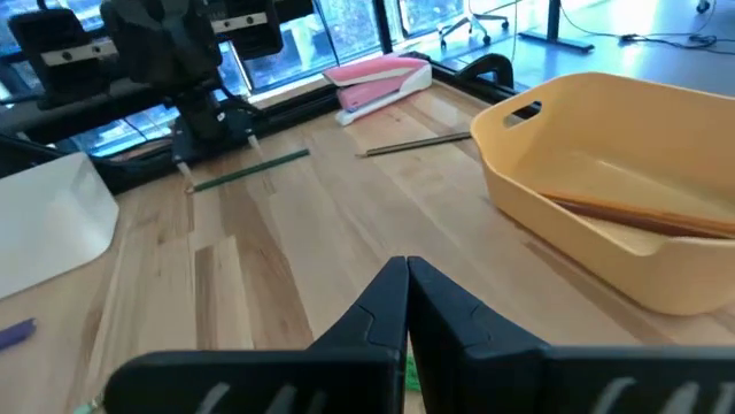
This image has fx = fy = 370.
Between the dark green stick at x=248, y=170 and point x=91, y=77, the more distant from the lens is the dark green stick at x=248, y=170.
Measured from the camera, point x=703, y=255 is 17.9 centimeters away.
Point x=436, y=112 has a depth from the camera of 52.3 centimeters.
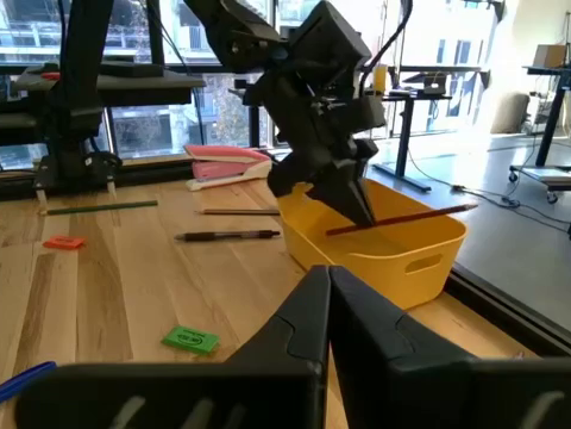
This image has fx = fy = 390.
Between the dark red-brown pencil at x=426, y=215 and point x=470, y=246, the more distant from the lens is point x=470, y=246.
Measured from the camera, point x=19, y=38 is 279.1 centimeters away.
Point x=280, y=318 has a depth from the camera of 7.2 centimeters.
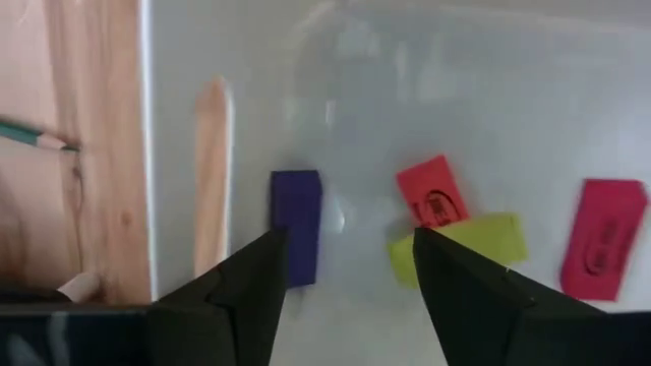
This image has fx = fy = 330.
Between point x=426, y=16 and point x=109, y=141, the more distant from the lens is point x=109, y=141.
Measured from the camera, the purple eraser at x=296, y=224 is 13.8 centimeters away.
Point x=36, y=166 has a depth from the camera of 14.3 centimeters.
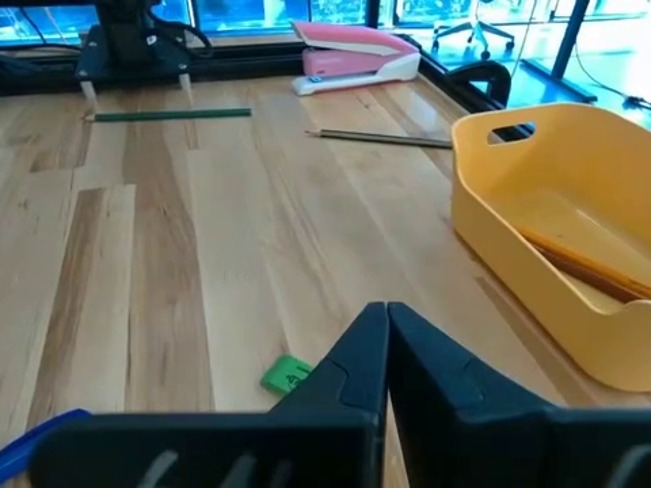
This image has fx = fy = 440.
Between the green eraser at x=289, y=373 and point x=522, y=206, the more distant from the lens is point x=522, y=206.
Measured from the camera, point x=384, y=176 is 40.0 centimeters away.
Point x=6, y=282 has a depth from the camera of 29.3 centimeters.
